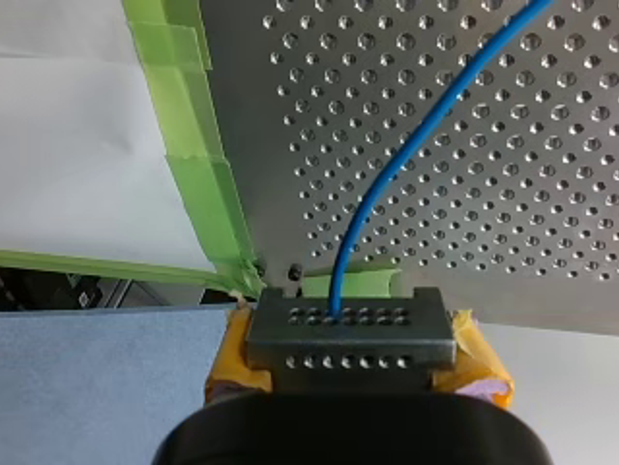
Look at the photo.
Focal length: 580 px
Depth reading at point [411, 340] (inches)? 4.4
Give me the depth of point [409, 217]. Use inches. 15.2
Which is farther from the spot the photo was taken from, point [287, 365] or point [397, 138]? point [397, 138]
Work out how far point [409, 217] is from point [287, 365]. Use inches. 11.1
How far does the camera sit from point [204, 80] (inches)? 13.5
